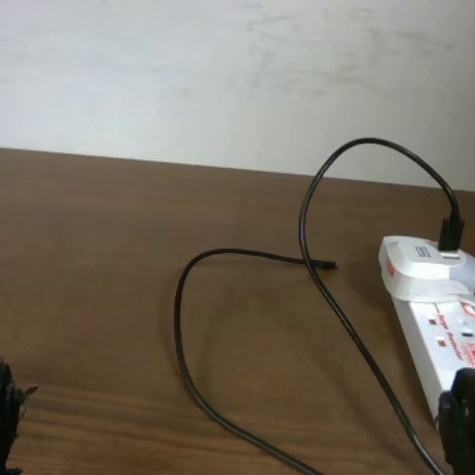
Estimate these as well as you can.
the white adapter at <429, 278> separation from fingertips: 29 cm
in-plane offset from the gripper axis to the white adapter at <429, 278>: right: 15 cm, then down: 11 cm
